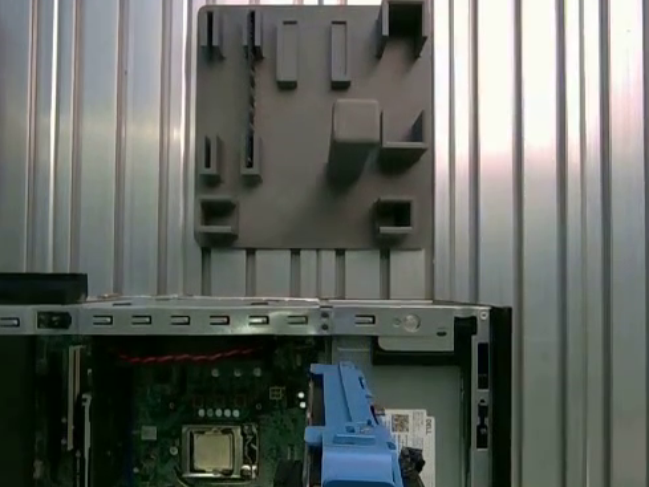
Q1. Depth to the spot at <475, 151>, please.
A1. I'd say 47.9 cm.

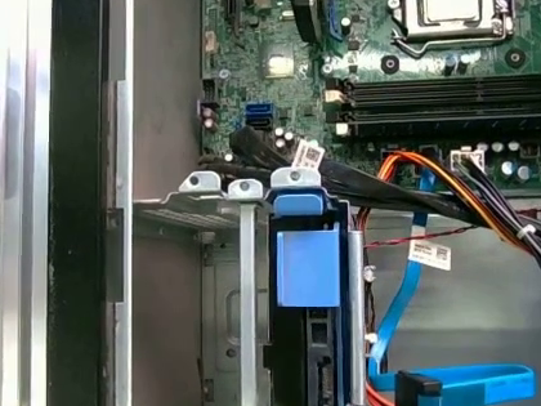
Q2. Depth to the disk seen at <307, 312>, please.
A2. I'd say 17.6 cm.

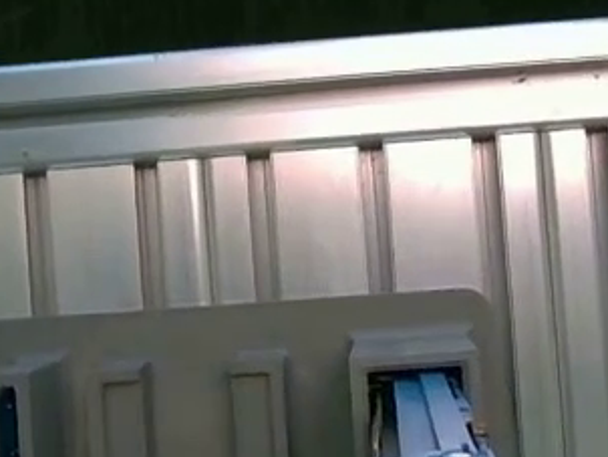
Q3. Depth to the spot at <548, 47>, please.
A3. I'd say 27.0 cm.

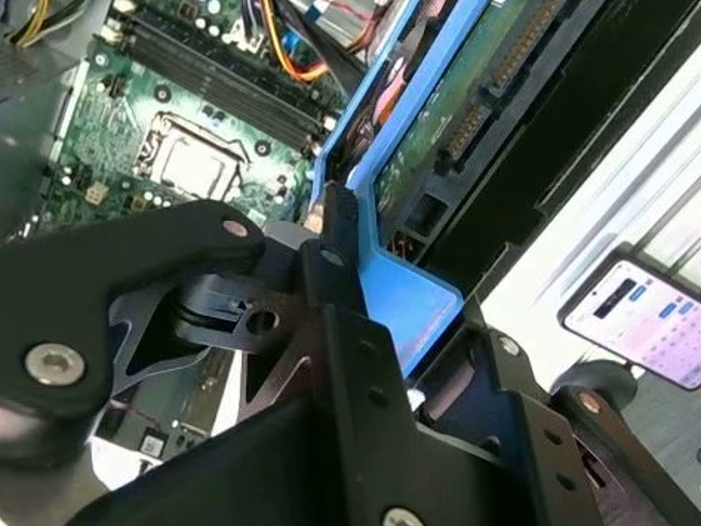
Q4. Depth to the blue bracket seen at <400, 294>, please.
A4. I'd say 13.3 cm.

